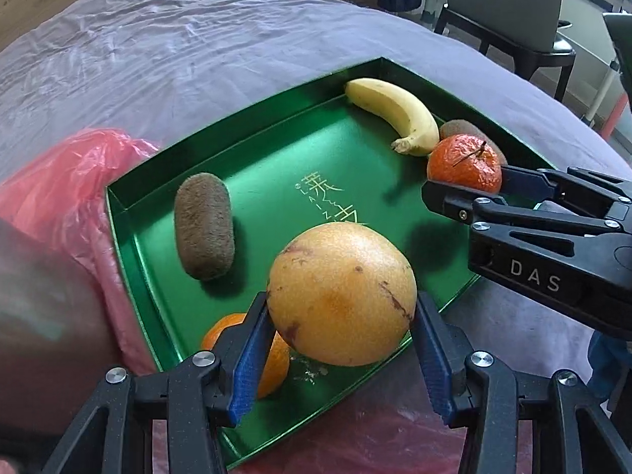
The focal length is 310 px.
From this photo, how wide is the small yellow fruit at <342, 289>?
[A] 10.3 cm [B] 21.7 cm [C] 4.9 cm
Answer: [C] 4.9 cm
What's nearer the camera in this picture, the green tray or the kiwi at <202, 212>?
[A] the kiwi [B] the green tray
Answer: [A] the kiwi
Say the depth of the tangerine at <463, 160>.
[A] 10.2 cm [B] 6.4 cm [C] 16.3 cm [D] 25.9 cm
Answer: [C] 16.3 cm
